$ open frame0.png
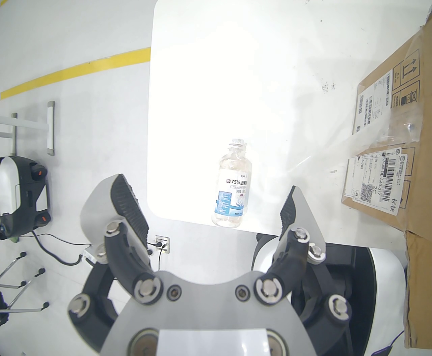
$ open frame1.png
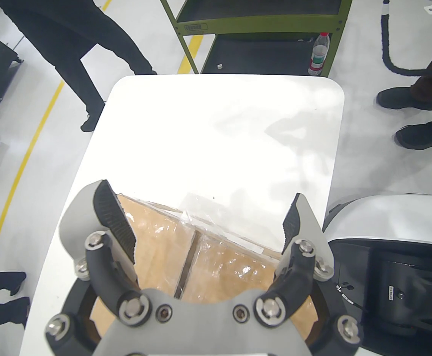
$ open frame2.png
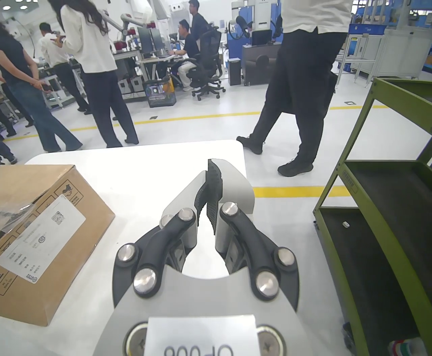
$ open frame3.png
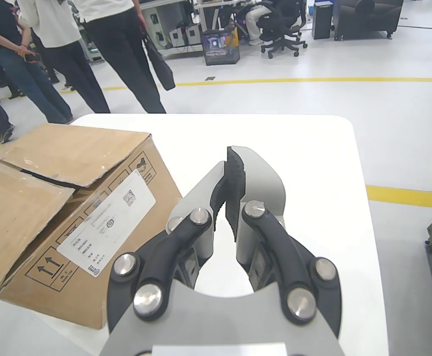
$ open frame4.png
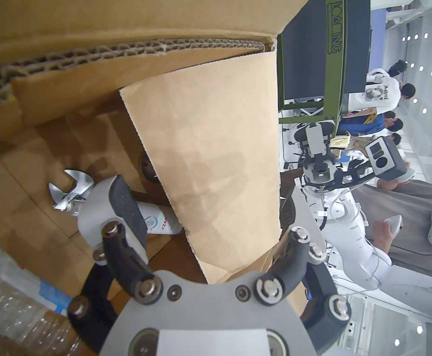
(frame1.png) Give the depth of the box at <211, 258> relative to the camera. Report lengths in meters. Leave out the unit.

0.17

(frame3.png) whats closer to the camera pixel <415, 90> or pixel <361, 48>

pixel <415, 90>

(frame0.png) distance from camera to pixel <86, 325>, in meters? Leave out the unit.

0.06

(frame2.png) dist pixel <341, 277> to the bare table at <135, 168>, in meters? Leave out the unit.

0.92

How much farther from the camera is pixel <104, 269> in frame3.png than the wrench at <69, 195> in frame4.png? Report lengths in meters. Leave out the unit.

0.13

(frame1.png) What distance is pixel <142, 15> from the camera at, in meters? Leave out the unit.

1.77

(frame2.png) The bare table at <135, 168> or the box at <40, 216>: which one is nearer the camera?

box

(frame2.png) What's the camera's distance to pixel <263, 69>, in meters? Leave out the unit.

3.03

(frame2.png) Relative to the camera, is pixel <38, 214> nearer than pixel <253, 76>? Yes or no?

Yes

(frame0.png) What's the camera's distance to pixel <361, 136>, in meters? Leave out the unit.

0.29

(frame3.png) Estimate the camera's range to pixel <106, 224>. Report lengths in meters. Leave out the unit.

0.27

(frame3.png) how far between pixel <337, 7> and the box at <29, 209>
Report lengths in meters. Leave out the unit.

3.87

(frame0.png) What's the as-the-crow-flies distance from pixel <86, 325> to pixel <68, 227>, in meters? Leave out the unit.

1.83

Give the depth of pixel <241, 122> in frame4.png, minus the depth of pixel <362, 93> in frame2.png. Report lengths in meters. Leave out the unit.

-2.26

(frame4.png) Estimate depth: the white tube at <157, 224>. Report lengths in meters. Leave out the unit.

0.21

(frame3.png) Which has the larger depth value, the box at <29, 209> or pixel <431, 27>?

pixel <431, 27>

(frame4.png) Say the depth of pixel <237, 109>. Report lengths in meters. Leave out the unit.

0.13

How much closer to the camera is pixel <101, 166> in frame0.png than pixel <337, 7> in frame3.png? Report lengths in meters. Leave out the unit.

1.28

